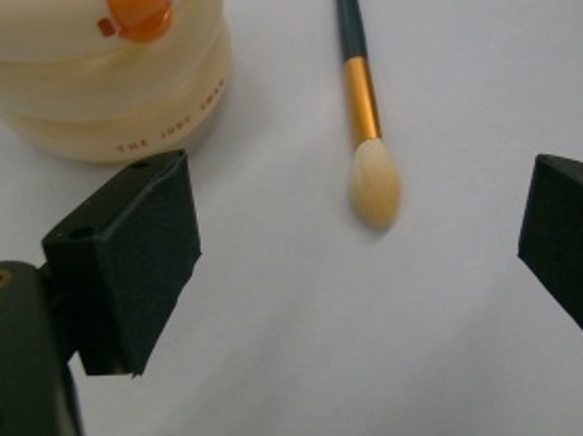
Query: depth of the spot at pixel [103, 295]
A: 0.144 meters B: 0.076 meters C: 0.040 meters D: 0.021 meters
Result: B
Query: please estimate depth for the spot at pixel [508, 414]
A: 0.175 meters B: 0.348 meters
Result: A
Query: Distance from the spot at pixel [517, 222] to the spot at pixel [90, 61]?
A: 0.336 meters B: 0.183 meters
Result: B
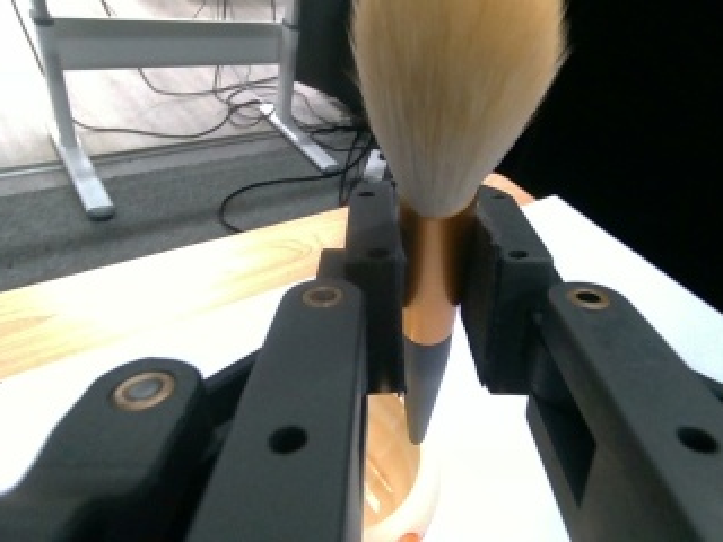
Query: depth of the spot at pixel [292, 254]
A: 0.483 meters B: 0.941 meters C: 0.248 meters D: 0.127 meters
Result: A
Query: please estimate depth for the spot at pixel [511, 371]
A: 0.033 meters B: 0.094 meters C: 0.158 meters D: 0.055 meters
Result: B
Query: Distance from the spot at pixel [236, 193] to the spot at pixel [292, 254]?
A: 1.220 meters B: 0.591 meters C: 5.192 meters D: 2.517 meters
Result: A
